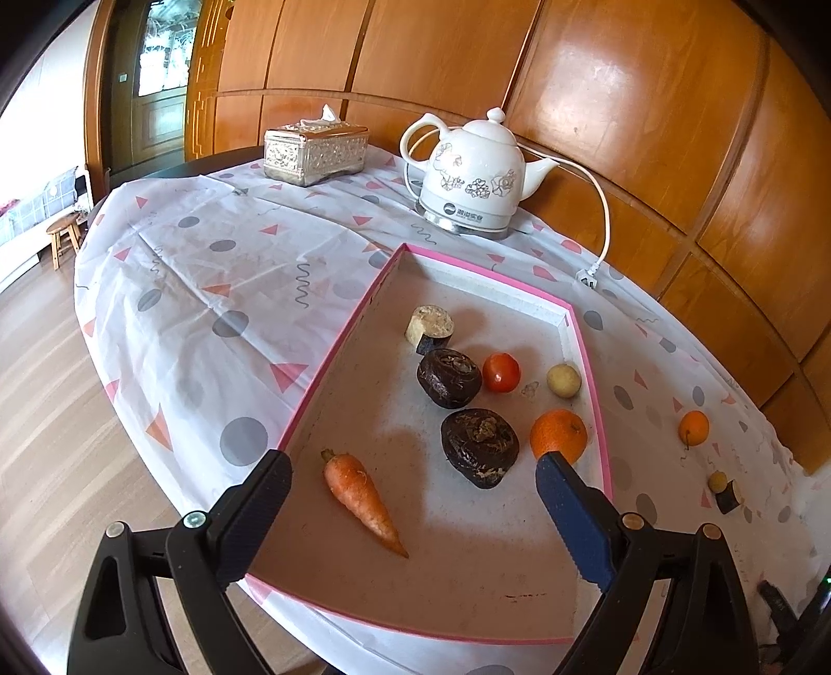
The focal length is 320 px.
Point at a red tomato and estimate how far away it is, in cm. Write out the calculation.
Position in the image: (500, 371)
Endpoints: (501, 352), (501, 392)
Apparent size = 392 - 352 = 40 px
Physical size ≈ 2.8 cm
Depth = focal length · physical size / apparent size = 320 · 2.8 / 40 = 22.4 cm
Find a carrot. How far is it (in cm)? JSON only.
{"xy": [350, 484], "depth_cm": 14.0}
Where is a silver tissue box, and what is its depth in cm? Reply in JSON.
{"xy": [310, 151], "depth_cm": 40.4}
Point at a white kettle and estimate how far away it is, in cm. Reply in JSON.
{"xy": [477, 174], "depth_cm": 35.9}
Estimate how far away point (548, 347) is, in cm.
28.1
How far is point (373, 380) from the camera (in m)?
0.209
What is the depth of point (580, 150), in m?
0.380
